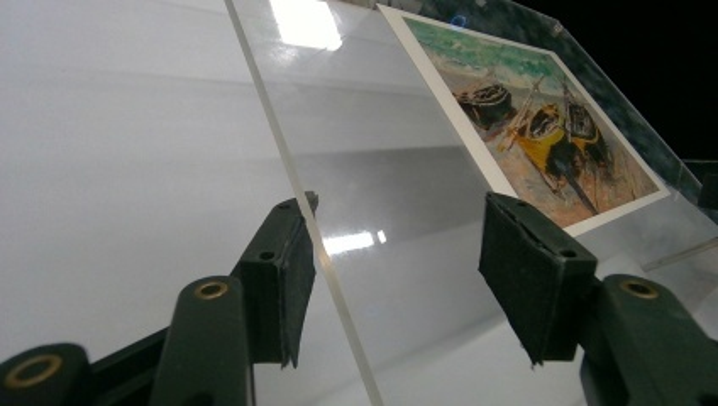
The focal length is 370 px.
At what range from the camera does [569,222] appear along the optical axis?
18.8cm

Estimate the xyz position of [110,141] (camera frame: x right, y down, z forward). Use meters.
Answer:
(-0.113, -0.028, 0.166)

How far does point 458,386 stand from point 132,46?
0.825 feet

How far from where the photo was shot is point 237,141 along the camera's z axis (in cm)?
20.0

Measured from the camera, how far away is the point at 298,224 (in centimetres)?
8.6

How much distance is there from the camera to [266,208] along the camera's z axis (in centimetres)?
17.9

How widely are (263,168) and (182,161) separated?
0.129 feet

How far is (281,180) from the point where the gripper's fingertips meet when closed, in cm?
9.9

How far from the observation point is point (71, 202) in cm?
14.1

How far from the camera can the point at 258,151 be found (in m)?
0.20

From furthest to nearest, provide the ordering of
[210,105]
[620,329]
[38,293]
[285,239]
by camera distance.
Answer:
[210,105] > [38,293] > [285,239] > [620,329]

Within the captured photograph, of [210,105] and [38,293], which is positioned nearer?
[38,293]

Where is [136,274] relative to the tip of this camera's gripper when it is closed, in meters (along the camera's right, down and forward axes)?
(-0.092, 0.019, 0.021)

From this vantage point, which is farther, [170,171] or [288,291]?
[170,171]

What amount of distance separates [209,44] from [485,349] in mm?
251

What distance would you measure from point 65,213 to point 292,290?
116 mm

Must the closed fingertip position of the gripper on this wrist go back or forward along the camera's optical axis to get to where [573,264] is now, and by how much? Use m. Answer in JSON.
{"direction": "back", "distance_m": 0.044}

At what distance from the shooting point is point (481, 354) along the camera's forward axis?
0.574 feet

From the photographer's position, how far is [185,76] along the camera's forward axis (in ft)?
0.71

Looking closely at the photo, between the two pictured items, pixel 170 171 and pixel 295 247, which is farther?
pixel 170 171

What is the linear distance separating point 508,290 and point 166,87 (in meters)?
0.20

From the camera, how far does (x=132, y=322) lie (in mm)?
124

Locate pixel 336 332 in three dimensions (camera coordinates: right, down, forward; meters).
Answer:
(-0.009, 0.053, 0.149)

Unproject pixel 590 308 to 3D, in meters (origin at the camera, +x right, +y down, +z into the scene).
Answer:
(0.043, 0.020, 0.069)

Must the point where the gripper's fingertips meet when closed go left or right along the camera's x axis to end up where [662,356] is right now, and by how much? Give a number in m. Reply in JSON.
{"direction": "right", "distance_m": 0.033}

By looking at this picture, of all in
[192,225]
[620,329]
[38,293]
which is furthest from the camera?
[192,225]

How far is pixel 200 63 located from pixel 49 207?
5.15 inches
